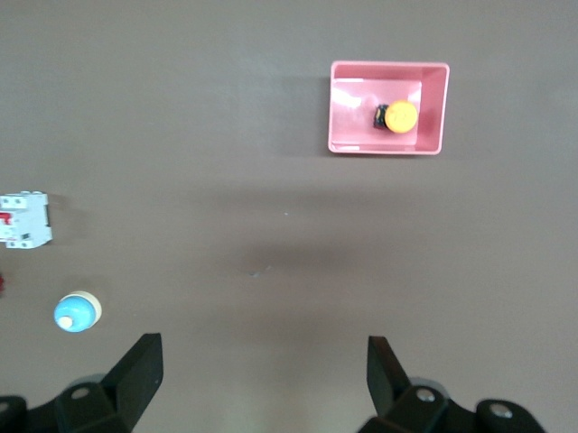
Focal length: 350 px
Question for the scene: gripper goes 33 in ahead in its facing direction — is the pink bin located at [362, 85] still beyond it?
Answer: nope
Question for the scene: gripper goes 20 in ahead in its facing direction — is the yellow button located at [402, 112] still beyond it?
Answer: nope
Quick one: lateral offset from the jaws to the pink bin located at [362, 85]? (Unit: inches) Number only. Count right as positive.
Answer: +4.5
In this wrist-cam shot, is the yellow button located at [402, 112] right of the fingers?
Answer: yep
